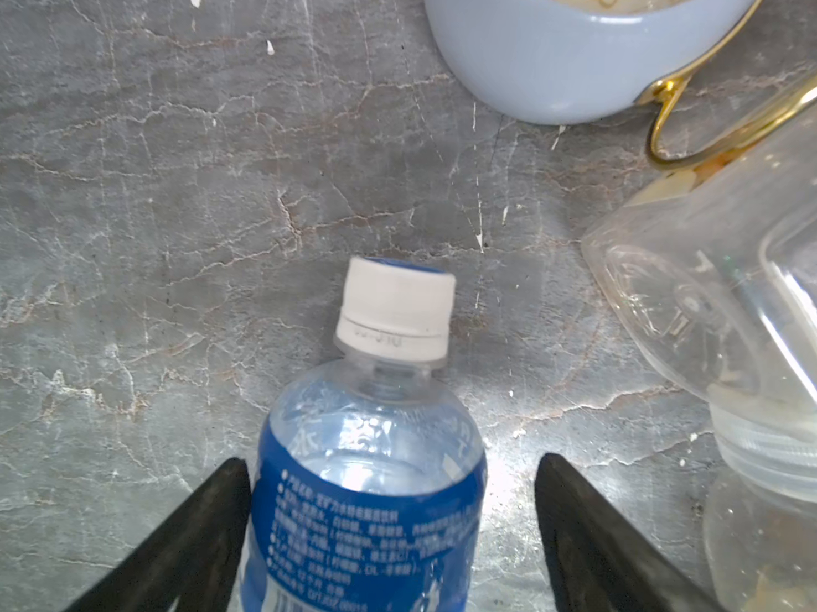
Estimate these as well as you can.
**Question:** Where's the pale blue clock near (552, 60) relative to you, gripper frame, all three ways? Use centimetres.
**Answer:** right by 4.0 cm; up by 9.0 cm; forward by 4.0 cm

